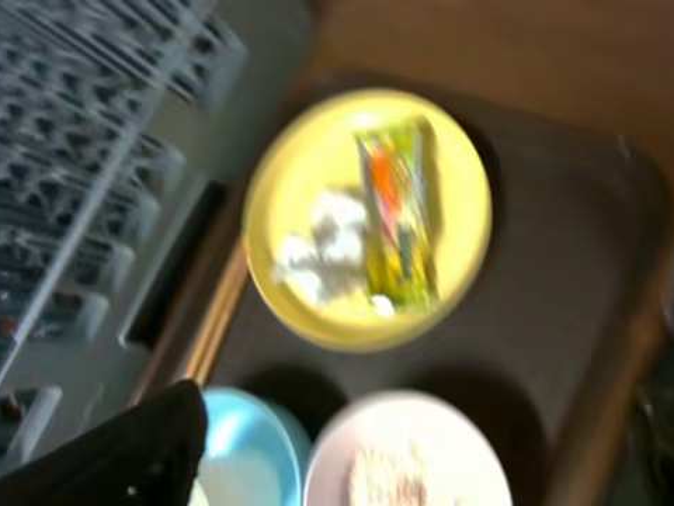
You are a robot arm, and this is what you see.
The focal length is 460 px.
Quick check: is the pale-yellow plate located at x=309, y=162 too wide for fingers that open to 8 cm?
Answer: yes
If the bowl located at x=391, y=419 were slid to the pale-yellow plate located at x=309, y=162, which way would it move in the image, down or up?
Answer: up
